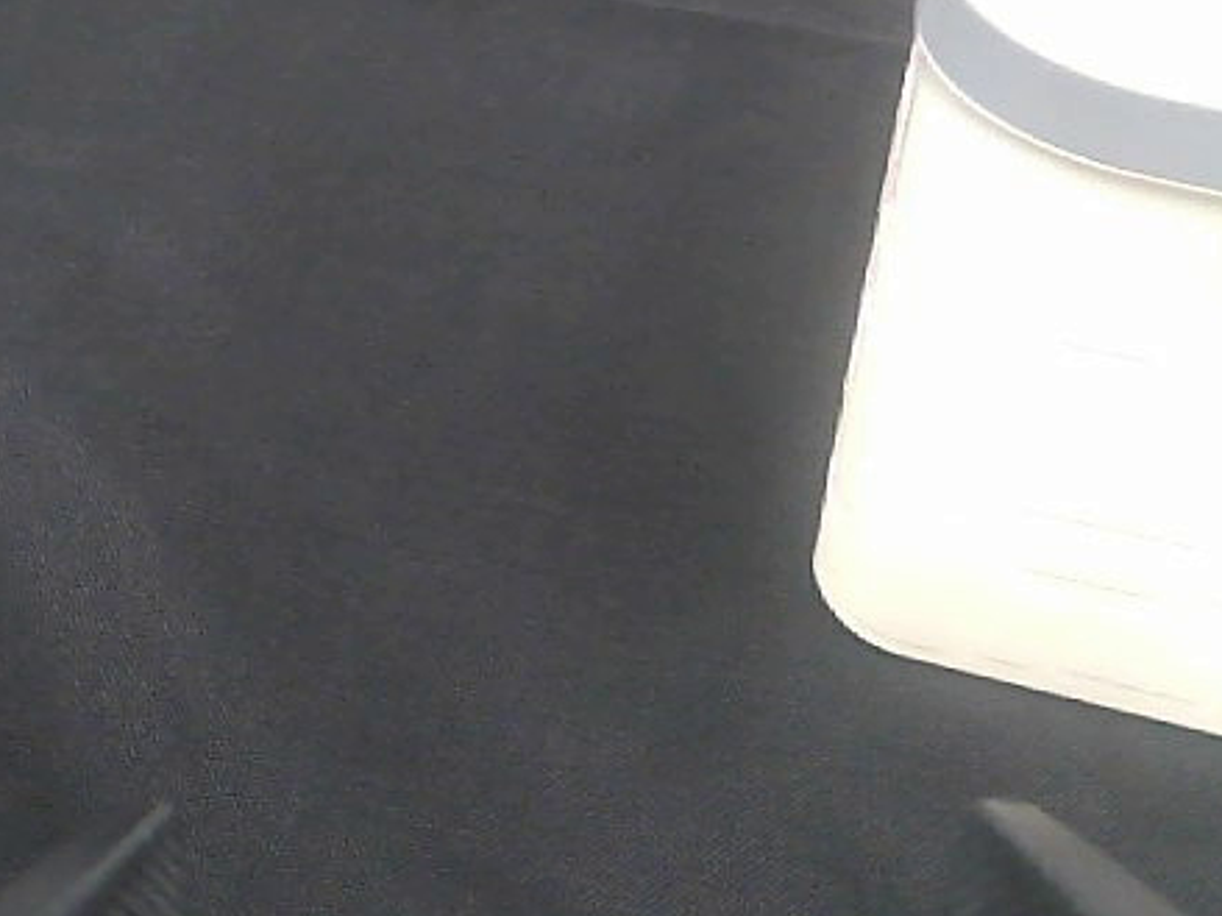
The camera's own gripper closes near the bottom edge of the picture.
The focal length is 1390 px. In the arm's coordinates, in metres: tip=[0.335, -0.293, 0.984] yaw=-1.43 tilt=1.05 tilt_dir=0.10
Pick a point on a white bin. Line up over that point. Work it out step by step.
White bin: at (1151, 455)
Where the gripper would land: below the image
Error right in the image: about 0.150 m
Error up in the image: about 0.169 m
Image right, in the arm's axes = (cos(yaw), sin(yaw)) = (cos(-1.43), sin(-1.43)) = (0.140, -0.990)
Image up, in the arm's axes = (-sin(yaw), cos(yaw)) = (0.990, 0.140)
Move = error right * image right + error up * image up = 0.150 * (0.140, -0.990) + 0.169 * (0.990, 0.140) = (0.188, -0.125) m
New position = tip + move = (0.335, -0.293) + (0.188, -0.125) = (0.523, -0.418) m
Length of the move = sqrt(0.188^2 + (-0.125)^2) = 0.226 m
Lined up already (within 0.02 m)? 0.226 >= 0.02, so no
